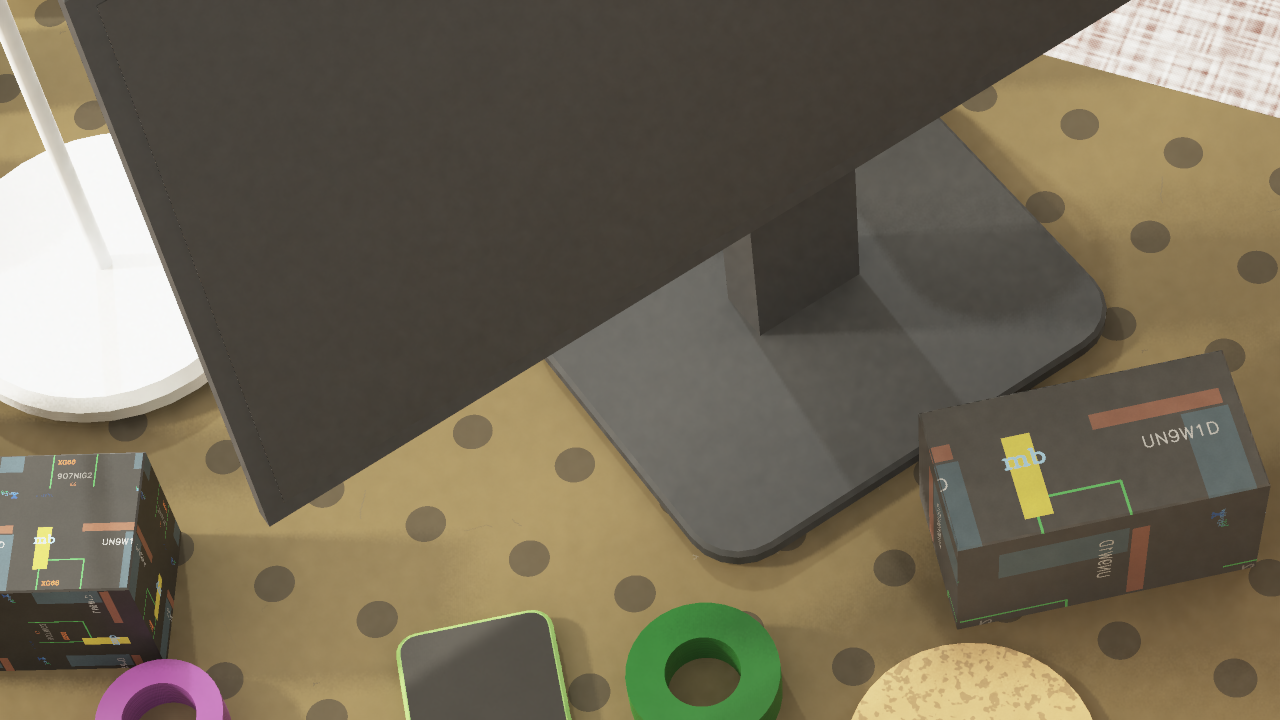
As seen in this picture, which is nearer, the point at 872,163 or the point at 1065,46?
the point at 872,163

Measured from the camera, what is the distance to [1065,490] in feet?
3.971

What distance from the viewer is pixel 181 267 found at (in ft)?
3.412

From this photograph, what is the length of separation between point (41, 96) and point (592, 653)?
1.092 feet

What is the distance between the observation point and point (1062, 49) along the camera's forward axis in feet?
7.177

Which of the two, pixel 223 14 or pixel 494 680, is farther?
pixel 494 680

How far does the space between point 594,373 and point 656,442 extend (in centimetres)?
4.6

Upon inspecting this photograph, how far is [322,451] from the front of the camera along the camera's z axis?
1174 millimetres

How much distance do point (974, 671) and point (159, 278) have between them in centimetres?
41.7

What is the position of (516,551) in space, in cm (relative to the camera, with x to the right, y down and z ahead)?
(-5.4, 8.3, 129.8)

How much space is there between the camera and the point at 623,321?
4.413 ft

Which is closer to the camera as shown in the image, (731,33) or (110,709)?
(731,33)

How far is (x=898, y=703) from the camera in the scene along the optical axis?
1239 mm

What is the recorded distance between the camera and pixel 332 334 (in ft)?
3.679

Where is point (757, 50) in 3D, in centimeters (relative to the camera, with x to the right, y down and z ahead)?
(4.5, -12.0, 115.3)

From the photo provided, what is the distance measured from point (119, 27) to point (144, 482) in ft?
1.173

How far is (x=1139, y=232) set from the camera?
1.359 metres
